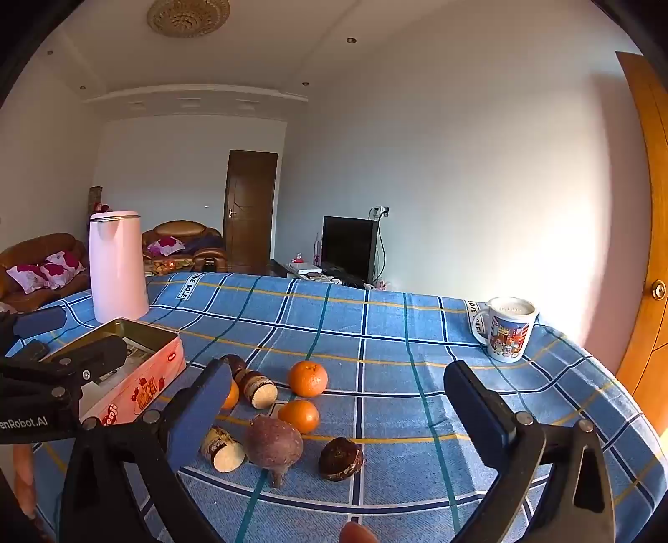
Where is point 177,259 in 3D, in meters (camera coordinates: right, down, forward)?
(-2.017, -0.360, 2.777)

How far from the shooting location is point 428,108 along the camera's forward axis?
4.244 feet

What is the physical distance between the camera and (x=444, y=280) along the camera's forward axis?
1.390 meters

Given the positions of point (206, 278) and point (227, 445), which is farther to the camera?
point (206, 278)

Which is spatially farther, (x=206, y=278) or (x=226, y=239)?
(x=226, y=239)

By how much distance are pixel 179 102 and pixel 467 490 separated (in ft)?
15.339

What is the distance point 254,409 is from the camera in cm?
24.5

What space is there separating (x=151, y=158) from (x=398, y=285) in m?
4.252

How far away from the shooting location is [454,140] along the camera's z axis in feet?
3.896

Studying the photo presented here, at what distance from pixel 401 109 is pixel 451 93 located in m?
0.476

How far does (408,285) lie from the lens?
1655mm

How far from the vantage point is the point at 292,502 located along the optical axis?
14.3 centimetres

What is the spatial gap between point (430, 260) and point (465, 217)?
1.162ft

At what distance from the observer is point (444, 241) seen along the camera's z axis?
1365 mm

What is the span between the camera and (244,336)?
408 millimetres

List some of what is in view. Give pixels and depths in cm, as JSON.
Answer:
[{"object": "dark brown fruit", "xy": [340, 458], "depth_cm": 17.2}, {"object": "oranges", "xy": [299, 415], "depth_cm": 21.9}, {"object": "purple-brown round fruit", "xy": [274, 445], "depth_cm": 16.1}]

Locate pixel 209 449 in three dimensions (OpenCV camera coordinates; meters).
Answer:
(-0.101, 0.129, 0.156)

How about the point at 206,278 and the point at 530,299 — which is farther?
the point at 530,299
